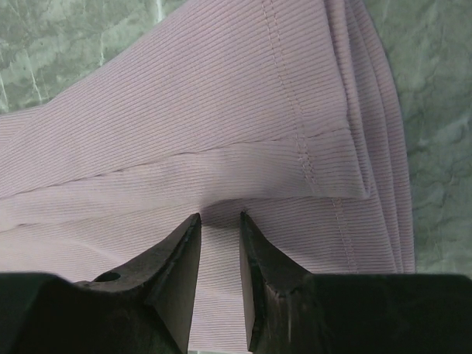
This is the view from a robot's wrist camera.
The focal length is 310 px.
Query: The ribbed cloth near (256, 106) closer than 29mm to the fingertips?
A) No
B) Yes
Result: A
